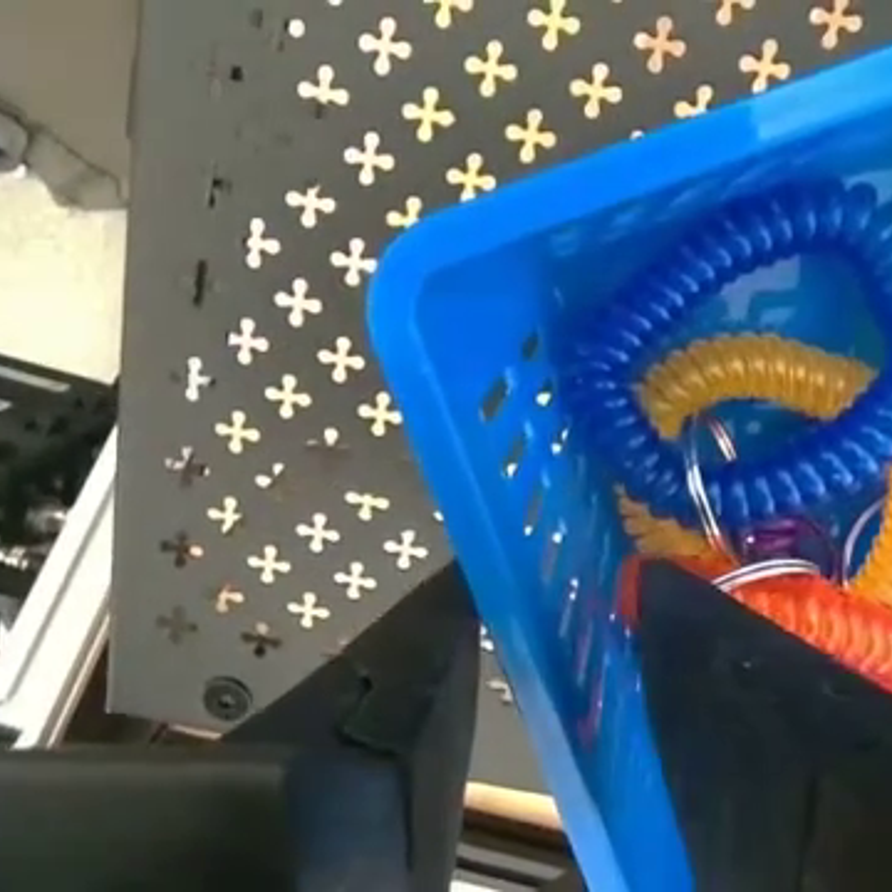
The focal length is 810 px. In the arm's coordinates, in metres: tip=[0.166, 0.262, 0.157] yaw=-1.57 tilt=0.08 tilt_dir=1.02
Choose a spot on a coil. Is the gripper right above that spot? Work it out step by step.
Coil: pixel (826, 219)
Going straight down, the gripper lands at: (573, 586)
Gap right in the picture ≈ 0.033 m
Gap up in the picture ≈ 0.048 m
Picture right, in the arm's axes = (cos(yaw), sin(yaw)) = (cos(-1.57), sin(-1.57)) = (0.001, -1.000)
Picture up, in the arm's axes = (-sin(yaw), cos(yaw)) = (1.000, 0.001)
Move = gap right · picture right + gap up · picture up = 0.033 · (0.001, -1.000) + 0.048 · (1.000, 0.001) = (0.048, -0.033) m
Goal = tip + move = (0.166, 0.262) + (0.048, -0.033) = (0.214, 0.229) m
Distance to move = √(0.048² + (-0.033)²) = 0.058 m
Lined up (within 0.02 m)? 0.058 ≥ 0.02, so no
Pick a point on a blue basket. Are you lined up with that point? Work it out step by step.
Blue basket: pixel (472, 358)
Going straight down, the gripper lands at: (573, 586)
Gap right in the picture ≈ -0.013 m
Gap up in the picture ≈ 0.033 m
Picture right, in the arm's axes = (cos(yaw), sin(yaw)) = (cos(-1.57), sin(-1.57)) = (0.001, -1.000)
Picture up, in the arm's axes = (-sin(yaw), cos(yaw)) = (1.000, 0.001)
Move = gap right · picture right + gap up · picture up = -0.013 · (0.001, -1.000) + 0.033 · (1.000, 0.001) = (0.033, 0.013) m
Goal = tip + move = (0.166, 0.262) + (0.033, 0.013) = (0.199, 0.275) m
Distance to move = √(0.033² + 0.013²) = 0.035 m
Lined up (within 0.02 m)? 0.035 ≥ 0.02, so no
